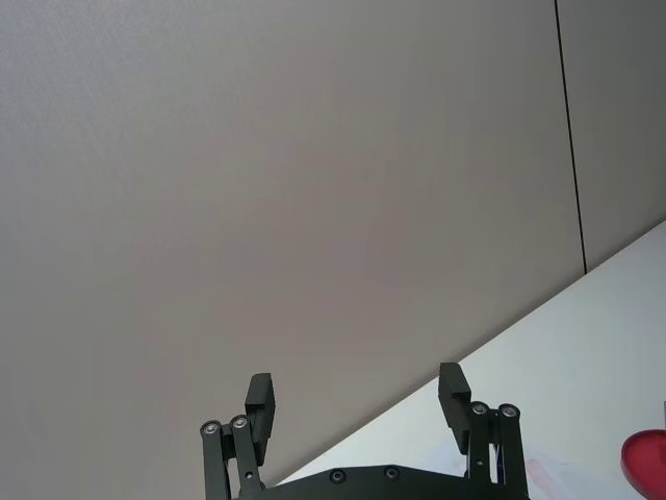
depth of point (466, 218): 437 millimeters
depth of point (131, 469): 301 millimeters
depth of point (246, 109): 308 millimeters
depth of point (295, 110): 328 millimeters
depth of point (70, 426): 279 millimeters
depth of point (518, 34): 440 millimeters
